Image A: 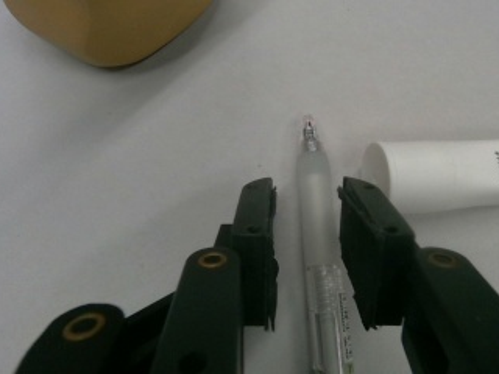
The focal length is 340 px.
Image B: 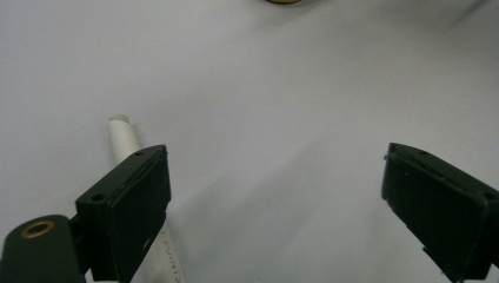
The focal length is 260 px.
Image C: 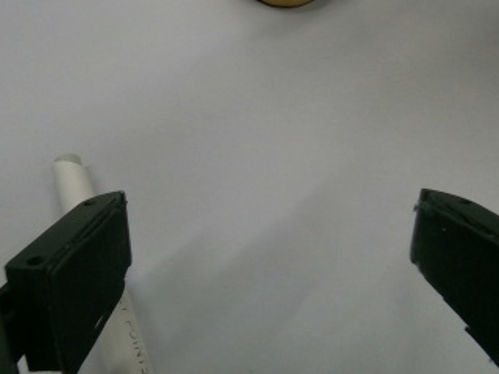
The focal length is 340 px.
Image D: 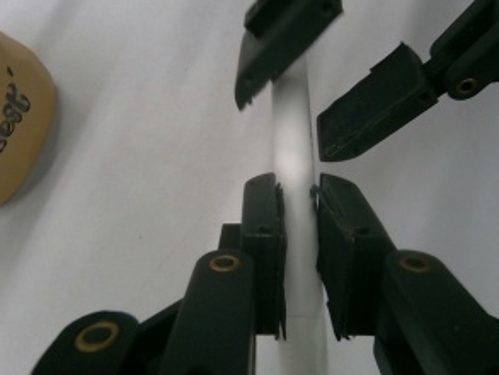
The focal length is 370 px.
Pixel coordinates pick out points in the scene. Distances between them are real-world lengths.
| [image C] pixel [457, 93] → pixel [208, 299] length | 17.7 cm |
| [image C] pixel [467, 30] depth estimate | 22.9 cm |
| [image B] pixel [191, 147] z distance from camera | 14.1 cm |
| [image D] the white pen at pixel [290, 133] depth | 10.2 cm |
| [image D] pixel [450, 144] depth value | 17.8 cm |
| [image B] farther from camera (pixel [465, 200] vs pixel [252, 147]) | pixel [252, 147] |
